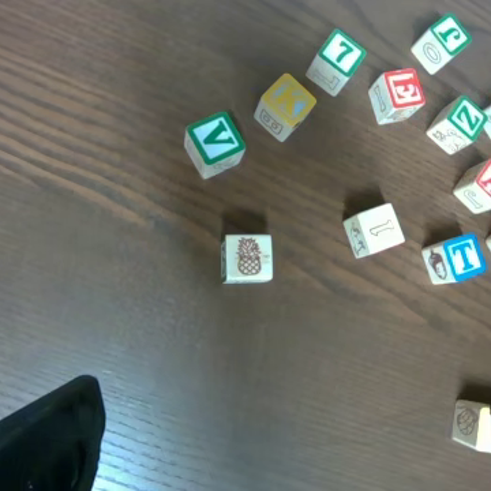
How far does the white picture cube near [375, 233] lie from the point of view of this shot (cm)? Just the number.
31.4
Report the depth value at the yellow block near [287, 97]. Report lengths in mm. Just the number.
311
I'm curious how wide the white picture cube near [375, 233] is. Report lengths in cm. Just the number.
3.6
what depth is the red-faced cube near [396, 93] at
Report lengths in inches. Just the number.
13.3
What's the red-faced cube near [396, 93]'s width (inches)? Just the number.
1.5
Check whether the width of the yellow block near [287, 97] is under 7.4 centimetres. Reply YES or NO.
YES
